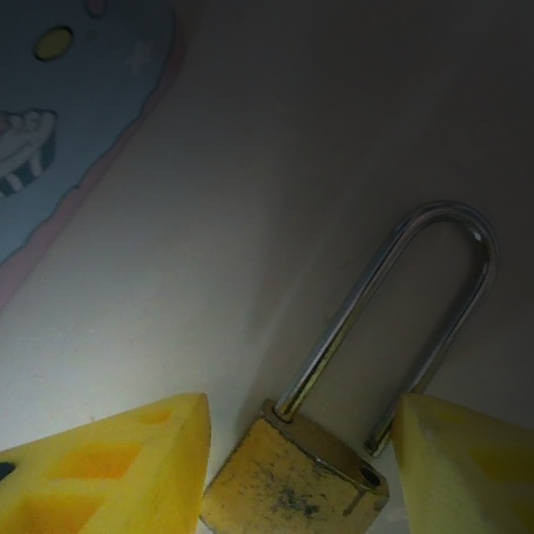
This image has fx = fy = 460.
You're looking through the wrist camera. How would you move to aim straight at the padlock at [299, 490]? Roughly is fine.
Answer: Left 1 millimeter, down 12 millimeters
